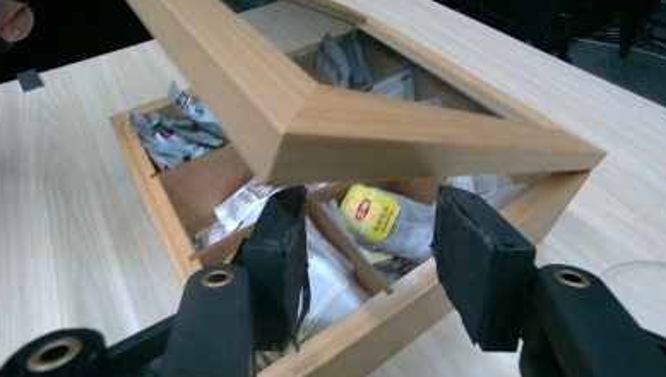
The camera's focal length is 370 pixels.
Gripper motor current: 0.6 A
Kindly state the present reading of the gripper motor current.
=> The gripper motor current is 0.6 A.
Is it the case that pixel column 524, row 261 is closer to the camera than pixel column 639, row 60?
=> Yes
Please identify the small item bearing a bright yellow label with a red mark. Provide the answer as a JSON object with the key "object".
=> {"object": "tea bag"}
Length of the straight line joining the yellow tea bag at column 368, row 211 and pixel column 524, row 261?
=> 149 millimeters
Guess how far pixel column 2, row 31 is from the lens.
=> 240 millimeters
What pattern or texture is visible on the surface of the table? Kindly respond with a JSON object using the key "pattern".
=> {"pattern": "wood grain"}
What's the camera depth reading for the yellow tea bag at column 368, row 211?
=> 218 millimeters
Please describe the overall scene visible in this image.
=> A wooden box with several compartments rests on a light surface with a wood-grain appearance, and its framed lid is partly raised. The compartments hold a number of small packets and sachets. Two black gripper fingers extend into the foreground in front of the box.
